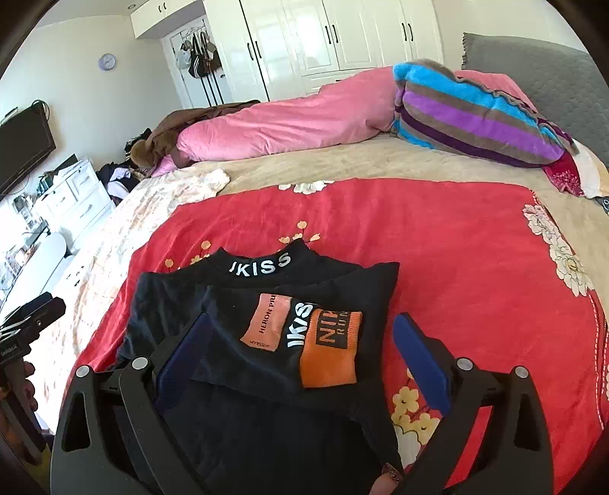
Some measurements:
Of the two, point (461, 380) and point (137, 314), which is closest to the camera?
point (461, 380)
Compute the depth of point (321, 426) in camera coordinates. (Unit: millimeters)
It's roughly 160mm from the lens.
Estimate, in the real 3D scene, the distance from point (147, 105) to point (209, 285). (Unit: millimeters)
roughly 2972mm
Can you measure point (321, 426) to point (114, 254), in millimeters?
~647mm
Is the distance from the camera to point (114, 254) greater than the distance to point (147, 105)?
No
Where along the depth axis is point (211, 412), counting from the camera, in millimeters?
Depth: 184mm.
